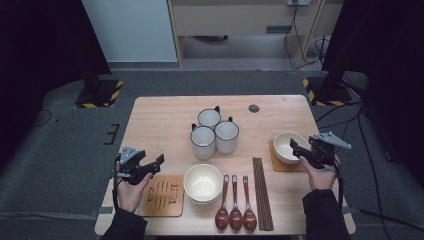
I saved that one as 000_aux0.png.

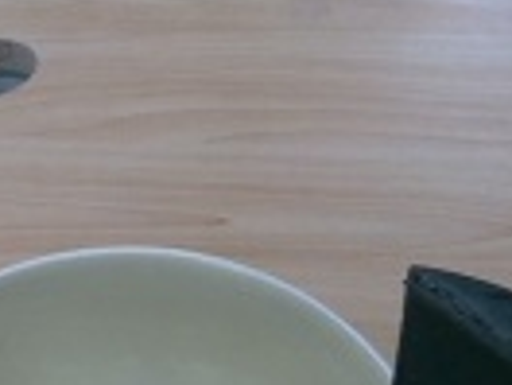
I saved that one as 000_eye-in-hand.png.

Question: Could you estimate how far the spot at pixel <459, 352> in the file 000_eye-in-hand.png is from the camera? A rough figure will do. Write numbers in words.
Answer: Ninety-two millimetres

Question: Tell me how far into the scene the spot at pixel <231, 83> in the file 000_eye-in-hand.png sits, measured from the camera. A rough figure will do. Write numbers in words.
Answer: Three hundred seventy-five millimetres

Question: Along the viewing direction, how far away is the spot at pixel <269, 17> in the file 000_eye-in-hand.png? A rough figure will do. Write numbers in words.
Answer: Four hundred sixteen millimetres

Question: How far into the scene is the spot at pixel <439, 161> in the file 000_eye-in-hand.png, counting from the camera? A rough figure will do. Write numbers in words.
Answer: Three hundred forty-one millimetres

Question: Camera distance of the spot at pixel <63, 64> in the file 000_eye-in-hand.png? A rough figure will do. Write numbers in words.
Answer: Three hundred eighty-one millimetres

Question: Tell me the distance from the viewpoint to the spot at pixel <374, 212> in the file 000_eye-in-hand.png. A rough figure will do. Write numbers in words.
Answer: Three hundred seventeen millimetres

